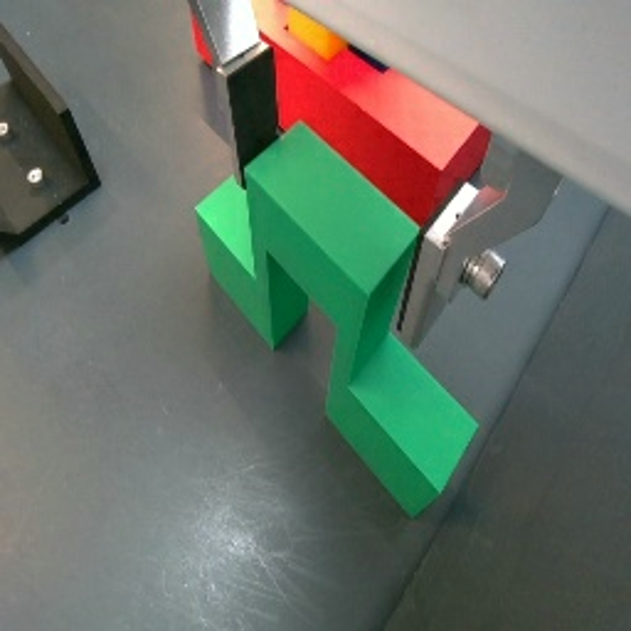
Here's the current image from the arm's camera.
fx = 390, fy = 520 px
please estimate depth for the spot at pixel (x=237, y=57)
No need to be exact. Answer in a sentence. Answer: The camera sees the spot at pixel (x=237, y=57) at a depth of 14 centimeters.
what depth is the spot at pixel (x=173, y=341) at
No need to be exact. Answer in a sentence. Answer: From where the picture was taken, the spot at pixel (x=173, y=341) is about 23 centimeters away.
Quick check: how far is the spot at pixel (x=563, y=501) from the spot at pixel (x=260, y=536)? No need to be exact. Answer in a sentence. Answer: The actual distance between the spot at pixel (x=563, y=501) and the spot at pixel (x=260, y=536) is close to 13 centimeters.
Which is more close to camera, the spot at pixel (x=563, y=501) or the spot at pixel (x=511, y=422)? Answer in a sentence. Answer: Comparing the spot at pixel (x=563, y=501) with the spot at pixel (x=511, y=422), the nearer to the camera is the spot at pixel (x=563, y=501).
between the spot at pixel (x=343, y=346) and the spot at pixel (x=260, y=536) which is further from camera
Answer in a sentence. Answer: In this photo, of the spot at pixel (x=343, y=346) and the spot at pixel (x=260, y=536), the more distant one is the spot at pixel (x=260, y=536).
how far away is the spot at pixel (x=240, y=415) from the camera in this shot
No need to be exact. Answer in a sentence. Answer: Measured from the camera, the spot at pixel (x=240, y=415) is 21 centimeters away.
How far are the spot at pixel (x=240, y=415) and the spot at pixel (x=511, y=422) from each other? No need to be exact. Answer in a sentence. Answer: The spot at pixel (x=240, y=415) and the spot at pixel (x=511, y=422) are 14 centimeters apart.
